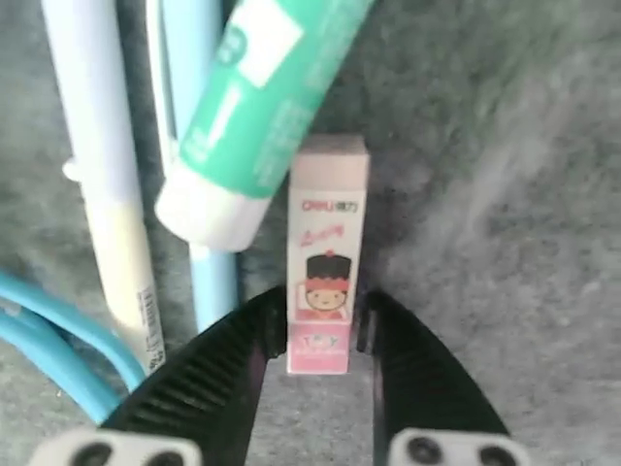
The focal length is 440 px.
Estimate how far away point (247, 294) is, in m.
0.127
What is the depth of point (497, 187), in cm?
10.5
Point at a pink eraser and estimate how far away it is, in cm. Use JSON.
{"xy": [328, 177], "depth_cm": 9.8}
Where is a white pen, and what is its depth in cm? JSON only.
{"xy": [82, 28], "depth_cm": 8.5}
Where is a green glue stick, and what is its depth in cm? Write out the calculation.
Location: (283, 49)
Endpoints: (209, 85), (306, 133)
Size in pixels = sqrt((306 - 209)**2 + (133 - 85)**2) = 108 px
Actual size ~ 2.0 cm
Depth = focal length * actual size / size in pixels = 440 * 2.0 / 108 = 8.1 cm
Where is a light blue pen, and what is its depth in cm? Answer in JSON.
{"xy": [184, 28], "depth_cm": 8.8}
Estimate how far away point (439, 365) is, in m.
0.097
